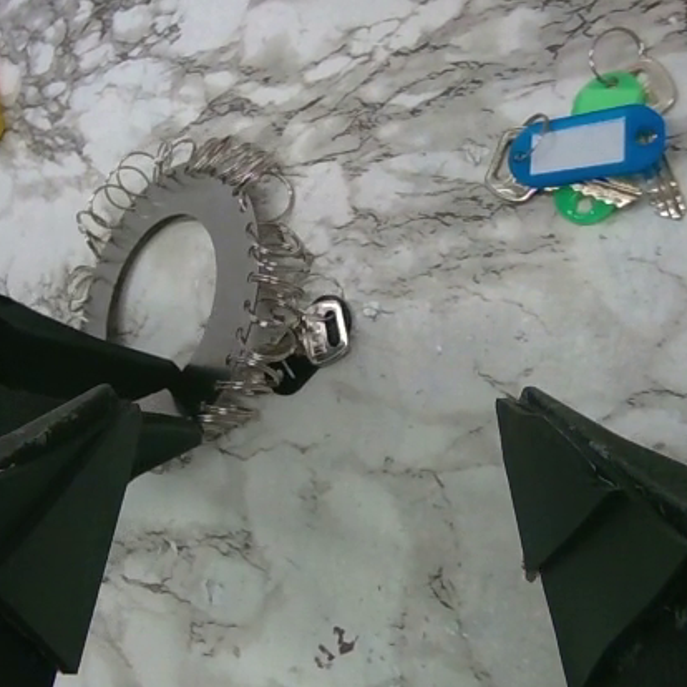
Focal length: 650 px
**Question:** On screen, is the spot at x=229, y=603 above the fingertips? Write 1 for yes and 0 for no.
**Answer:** 0

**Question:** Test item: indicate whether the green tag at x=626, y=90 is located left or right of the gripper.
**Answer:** right

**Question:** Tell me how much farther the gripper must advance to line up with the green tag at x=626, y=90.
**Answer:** approx. 0.103 meters

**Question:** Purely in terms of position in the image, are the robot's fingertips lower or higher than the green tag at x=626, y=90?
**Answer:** lower

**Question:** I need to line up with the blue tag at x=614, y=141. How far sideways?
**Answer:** right 0.089 meters

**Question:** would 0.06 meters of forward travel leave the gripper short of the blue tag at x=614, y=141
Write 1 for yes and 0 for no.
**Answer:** 1

